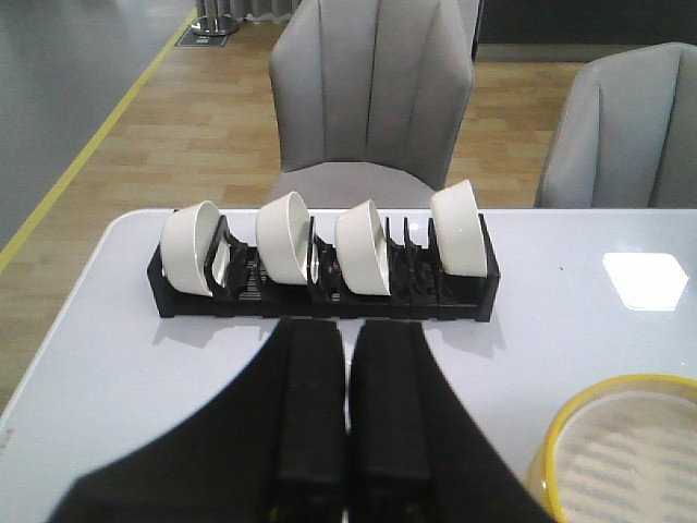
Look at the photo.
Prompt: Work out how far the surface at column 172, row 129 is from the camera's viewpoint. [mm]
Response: 2778 mm.

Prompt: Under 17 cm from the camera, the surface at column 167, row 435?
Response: Yes.

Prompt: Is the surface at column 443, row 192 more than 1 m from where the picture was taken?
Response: No.

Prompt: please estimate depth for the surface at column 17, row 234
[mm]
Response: 2039 mm.

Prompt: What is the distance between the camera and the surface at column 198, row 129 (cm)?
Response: 277.7 cm.

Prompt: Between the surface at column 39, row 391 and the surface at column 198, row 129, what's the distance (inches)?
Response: 93.1 in.

